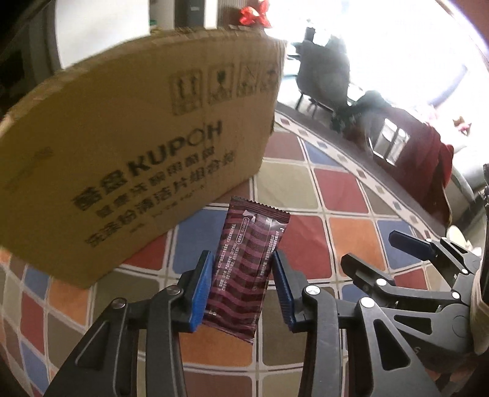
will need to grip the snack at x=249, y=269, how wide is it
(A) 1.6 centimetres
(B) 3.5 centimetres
(B)
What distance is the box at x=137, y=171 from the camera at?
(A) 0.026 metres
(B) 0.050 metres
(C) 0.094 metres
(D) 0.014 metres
(C)
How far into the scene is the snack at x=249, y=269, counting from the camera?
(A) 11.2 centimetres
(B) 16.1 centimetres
(A)
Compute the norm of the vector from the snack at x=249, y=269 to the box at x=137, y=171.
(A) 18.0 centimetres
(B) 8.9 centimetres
(B)
